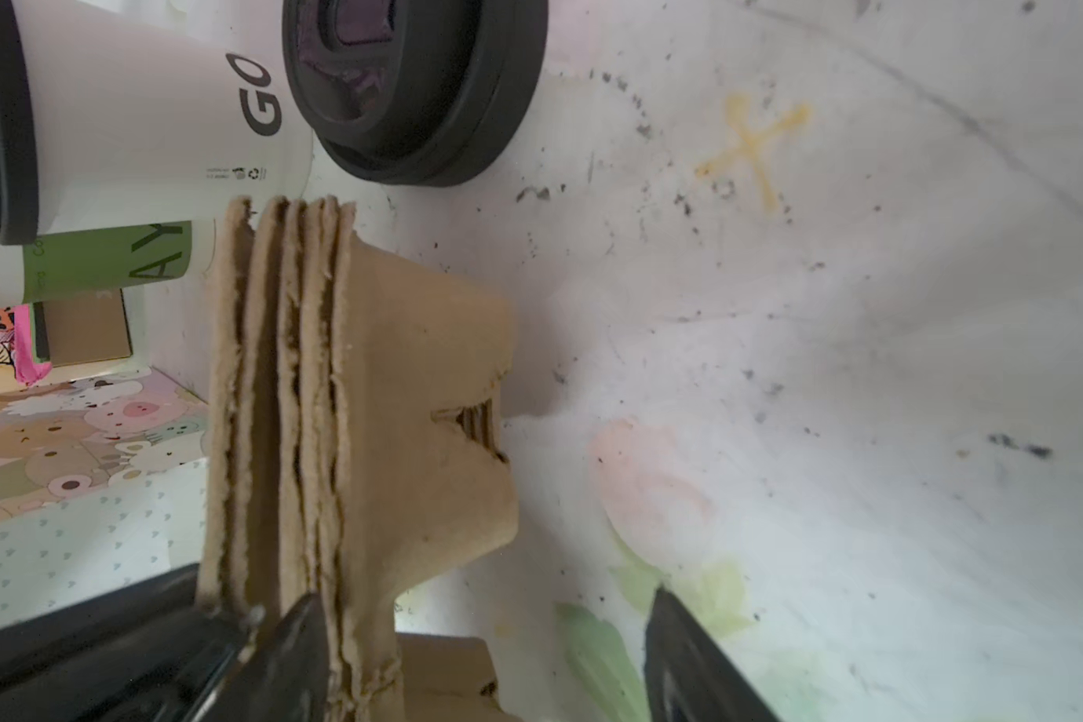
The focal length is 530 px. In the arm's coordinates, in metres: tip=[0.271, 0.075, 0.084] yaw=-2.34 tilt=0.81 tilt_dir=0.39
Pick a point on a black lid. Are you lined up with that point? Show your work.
Black lid: pixel (414, 20)
Where the gripper would land if it went straight down: (663, 479)
Error right in the picture ≈ -0.053 m
Error up in the picture ≈ 0.113 m
Picture right, in the arm's axes = (cos(yaw), sin(yaw)) = (cos(-2.34), sin(-2.34)) = (-0.696, -0.718)
Picture up, in the arm's axes = (-sin(yaw), cos(yaw)) = (0.718, -0.696)
Move = error right × picture right + error up × picture up = -0.053 × (-0.696, -0.718) + 0.113 × (0.718, -0.696) = (0.118, -0.041) m
Target = tip + move = (0.271, 0.075) + (0.118, -0.041) = (0.389, 0.034) m
Distance to move = √(0.118² + (-0.041)²) = 0.125 m
Lined up (within 0.02 m)? 0.125 ≥ 0.02, so no
